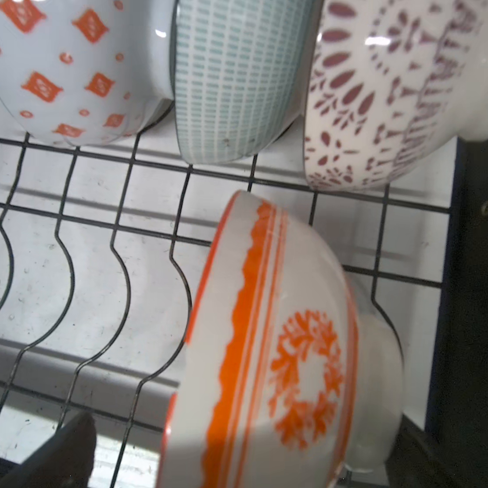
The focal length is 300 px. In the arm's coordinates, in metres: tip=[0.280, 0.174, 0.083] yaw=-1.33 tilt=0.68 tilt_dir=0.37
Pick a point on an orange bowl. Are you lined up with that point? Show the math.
Orange bowl: pixel (276, 362)
Going straight down, the gripper lands at: (254, 383)
Error right in the picture: about 0.011 m
Error up in the picture: about 0.023 m
Picture right, in the arm's axes = (cos(yaw), sin(yaw)) = (cos(-1.33), sin(-1.33)) = (0.238, -0.971)
Picture up, in the arm's axes = (-sin(yaw), cos(yaw)) = (0.971, 0.238)
Move = error right * picture right + error up * picture up = 0.011 * (0.238, -0.971) + 0.023 * (0.971, 0.238) = (0.025, -0.005) m
New position = tip + move = (0.280, 0.174) + (0.025, -0.005) = (0.305, 0.169) m
Distance to move = sqrt(0.025^2 + (-0.005)^2) = 0.025 m
Lined up (within 0.02 m)? 0.025 >= 0.02, so no
